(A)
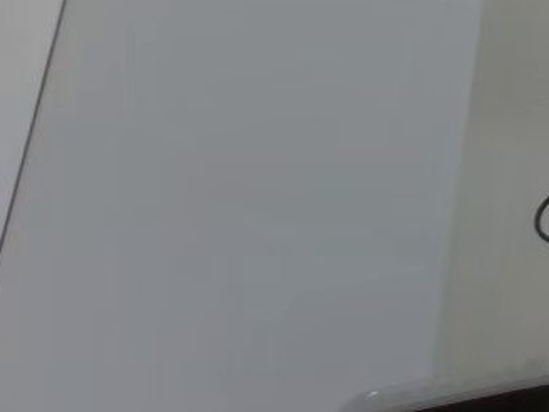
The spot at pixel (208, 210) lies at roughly 92.2 centimeters from the camera.
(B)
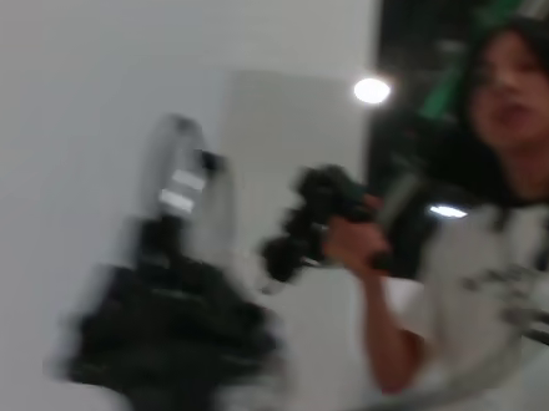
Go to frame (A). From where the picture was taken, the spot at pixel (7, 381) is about 87.1 centimeters away.
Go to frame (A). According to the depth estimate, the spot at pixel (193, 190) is 92.7 centimeters from the camera.
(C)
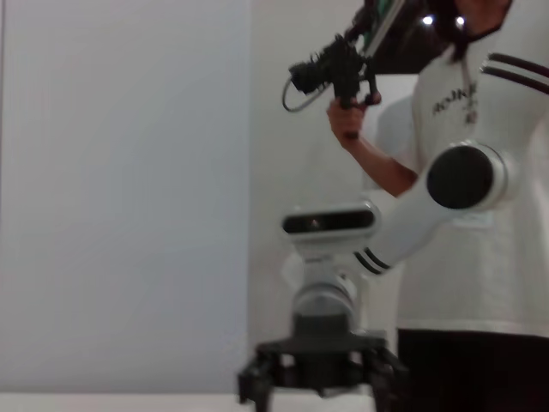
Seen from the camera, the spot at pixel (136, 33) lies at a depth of 85.7 centimeters.
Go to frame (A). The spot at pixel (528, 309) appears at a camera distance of 186.7 centimeters.
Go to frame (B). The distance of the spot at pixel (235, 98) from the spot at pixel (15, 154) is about 124.4 centimeters.
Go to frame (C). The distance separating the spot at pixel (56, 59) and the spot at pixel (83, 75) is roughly 4.6 centimeters.
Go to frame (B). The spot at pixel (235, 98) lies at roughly 210.1 centimeters from the camera.
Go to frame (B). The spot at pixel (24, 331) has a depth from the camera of 82.9 centimeters.
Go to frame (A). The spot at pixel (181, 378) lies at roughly 87.5 centimeters from the camera.
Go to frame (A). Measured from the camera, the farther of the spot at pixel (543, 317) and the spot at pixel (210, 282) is the spot at pixel (543, 317).
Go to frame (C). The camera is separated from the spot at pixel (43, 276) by 81.6 centimeters.
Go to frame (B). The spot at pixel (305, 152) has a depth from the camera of 203.9 centimeters.
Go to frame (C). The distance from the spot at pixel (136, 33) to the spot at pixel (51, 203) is 30.6 centimeters.
